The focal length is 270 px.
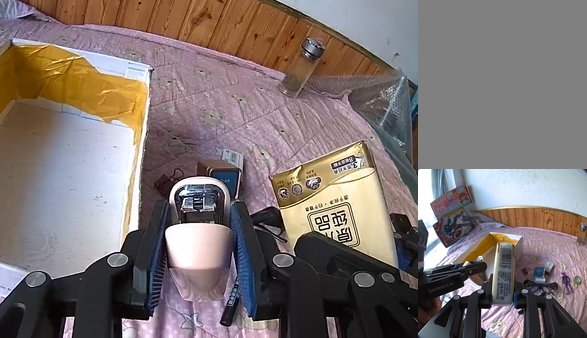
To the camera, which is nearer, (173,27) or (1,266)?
(1,266)

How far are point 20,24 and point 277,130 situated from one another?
70.3cm

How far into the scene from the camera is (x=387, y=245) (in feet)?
0.337

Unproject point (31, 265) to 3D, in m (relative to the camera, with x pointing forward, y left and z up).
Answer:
(0.240, 0.190, -0.112)

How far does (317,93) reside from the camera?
0.894m

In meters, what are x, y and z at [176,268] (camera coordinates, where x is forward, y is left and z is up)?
(0.099, 0.012, -0.038)

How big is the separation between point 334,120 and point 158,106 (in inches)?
22.63

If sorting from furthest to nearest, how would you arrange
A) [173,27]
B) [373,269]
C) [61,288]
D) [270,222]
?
[173,27], [270,222], [373,269], [61,288]

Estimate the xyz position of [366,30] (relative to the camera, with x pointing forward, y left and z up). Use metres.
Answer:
(0.740, -0.551, 0.462)

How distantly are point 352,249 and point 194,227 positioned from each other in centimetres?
7.5

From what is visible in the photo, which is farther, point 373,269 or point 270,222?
point 270,222

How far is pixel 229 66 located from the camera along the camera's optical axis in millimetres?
761

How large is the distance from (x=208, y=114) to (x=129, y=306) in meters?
0.504

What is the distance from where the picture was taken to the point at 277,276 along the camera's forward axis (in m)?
0.078

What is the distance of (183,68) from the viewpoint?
25.37 inches

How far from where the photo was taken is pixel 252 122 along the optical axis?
590mm

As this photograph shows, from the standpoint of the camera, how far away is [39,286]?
0.211 feet

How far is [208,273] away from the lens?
97mm

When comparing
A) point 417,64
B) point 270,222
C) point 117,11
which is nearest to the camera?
point 270,222

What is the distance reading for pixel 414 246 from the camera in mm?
119

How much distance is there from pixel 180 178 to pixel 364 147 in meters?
0.323

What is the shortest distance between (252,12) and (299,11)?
0.149 metres

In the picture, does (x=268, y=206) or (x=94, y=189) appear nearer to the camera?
(x=94, y=189)
